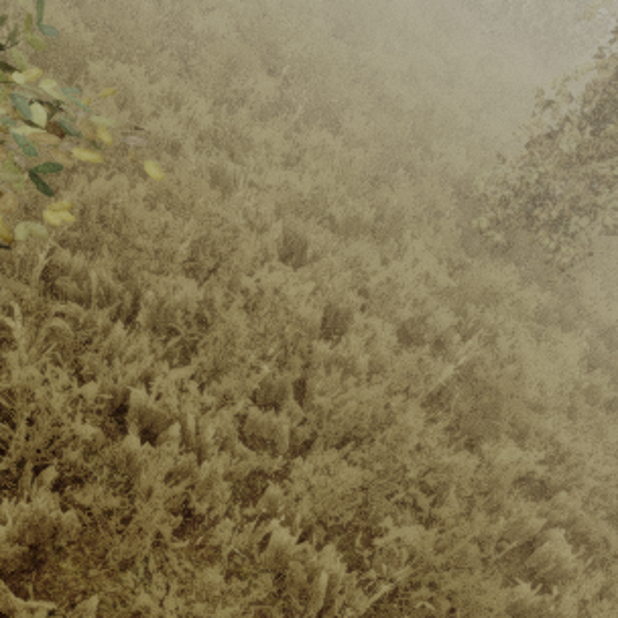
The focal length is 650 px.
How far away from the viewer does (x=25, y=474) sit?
3250 mm

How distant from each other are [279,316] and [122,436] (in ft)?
4.25

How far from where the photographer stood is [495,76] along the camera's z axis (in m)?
11.7

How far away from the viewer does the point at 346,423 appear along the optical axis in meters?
4.41

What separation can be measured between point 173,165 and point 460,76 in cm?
761

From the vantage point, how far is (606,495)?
5.14 metres

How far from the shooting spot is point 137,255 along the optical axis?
4644mm

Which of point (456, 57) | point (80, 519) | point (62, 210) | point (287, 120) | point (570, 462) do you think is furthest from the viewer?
point (456, 57)

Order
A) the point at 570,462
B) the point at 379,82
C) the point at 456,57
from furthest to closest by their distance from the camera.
the point at 456,57, the point at 379,82, the point at 570,462

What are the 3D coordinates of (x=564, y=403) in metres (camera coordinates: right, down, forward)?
(2.34, 0.88, 5.79)

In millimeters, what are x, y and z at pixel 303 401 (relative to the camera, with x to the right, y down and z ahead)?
(-31, 689, 4671)

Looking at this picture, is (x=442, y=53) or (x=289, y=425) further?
(x=442, y=53)

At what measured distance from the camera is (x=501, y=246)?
7.43m

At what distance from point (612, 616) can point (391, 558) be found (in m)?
1.43

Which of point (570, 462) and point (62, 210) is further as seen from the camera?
point (570, 462)

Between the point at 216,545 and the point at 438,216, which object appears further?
the point at 438,216

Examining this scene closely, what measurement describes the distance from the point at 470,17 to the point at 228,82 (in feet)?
33.8

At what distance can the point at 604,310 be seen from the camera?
701cm

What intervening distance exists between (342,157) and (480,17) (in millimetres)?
11433

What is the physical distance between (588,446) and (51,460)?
387 centimetres

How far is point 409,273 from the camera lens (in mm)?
5544

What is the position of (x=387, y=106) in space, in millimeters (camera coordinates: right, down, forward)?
(1112, -2744, 9452)

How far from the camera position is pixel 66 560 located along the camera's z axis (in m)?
3.27
